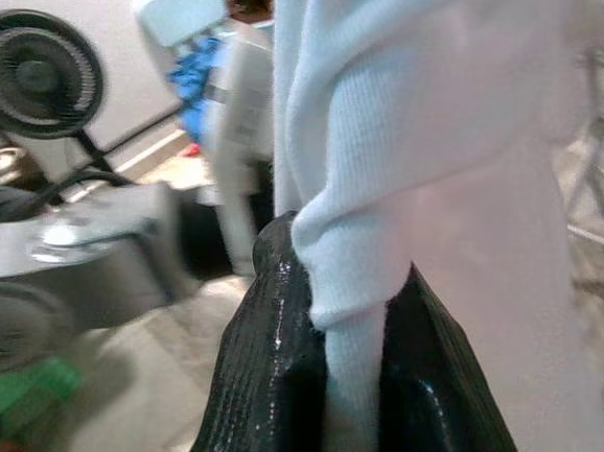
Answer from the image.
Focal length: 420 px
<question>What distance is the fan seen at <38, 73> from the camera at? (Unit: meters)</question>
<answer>Roughly 0.884 m.</answer>
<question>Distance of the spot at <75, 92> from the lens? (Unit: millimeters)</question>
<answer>Roughly 924 mm.</answer>
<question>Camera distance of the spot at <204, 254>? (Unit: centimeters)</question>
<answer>Roughly 19.2 cm.</answer>
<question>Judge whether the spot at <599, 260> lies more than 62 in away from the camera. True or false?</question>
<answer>False.</answer>
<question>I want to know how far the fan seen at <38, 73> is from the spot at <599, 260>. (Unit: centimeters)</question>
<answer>Roughly 125.7 cm.</answer>
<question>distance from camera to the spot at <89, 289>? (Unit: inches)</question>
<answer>Roughly 7.2 in.</answer>
